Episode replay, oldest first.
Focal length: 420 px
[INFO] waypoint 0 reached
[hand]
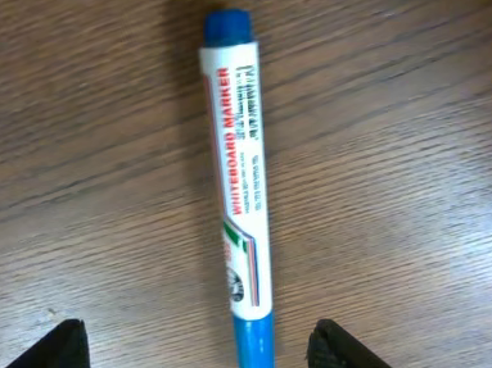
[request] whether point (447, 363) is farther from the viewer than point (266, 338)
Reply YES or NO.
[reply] YES
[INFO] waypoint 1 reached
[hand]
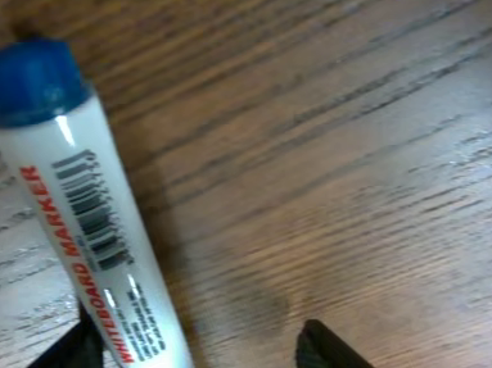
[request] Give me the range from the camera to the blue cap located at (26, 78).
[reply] 0.051 metres
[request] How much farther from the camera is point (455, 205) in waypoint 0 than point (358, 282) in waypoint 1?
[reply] 0.059 metres
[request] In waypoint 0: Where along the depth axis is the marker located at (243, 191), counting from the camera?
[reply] 0.127 metres
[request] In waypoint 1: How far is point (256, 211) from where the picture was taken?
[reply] 0.083 metres
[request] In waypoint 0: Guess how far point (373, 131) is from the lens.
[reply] 0.142 metres
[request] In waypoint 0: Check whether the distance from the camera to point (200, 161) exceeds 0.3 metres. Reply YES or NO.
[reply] NO
